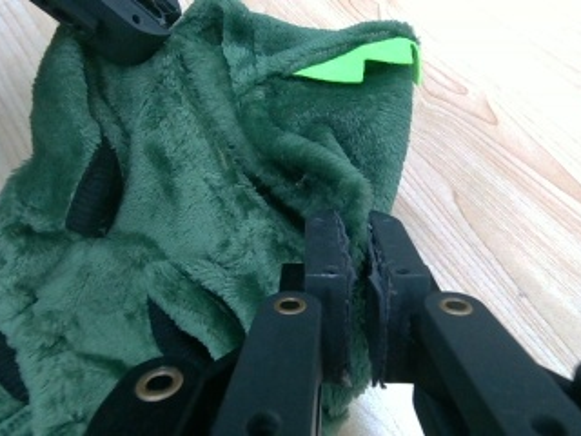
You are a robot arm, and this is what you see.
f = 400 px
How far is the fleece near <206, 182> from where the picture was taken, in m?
Around 0.123 metres.
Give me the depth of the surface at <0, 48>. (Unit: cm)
Around 26.1 centimetres.
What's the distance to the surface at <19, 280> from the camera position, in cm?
Around 14.5 centimetres.
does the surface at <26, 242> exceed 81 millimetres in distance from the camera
Yes.
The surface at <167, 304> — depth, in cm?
Around 11.7 centimetres.
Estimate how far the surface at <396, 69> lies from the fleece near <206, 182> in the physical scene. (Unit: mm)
Around 65 millimetres.
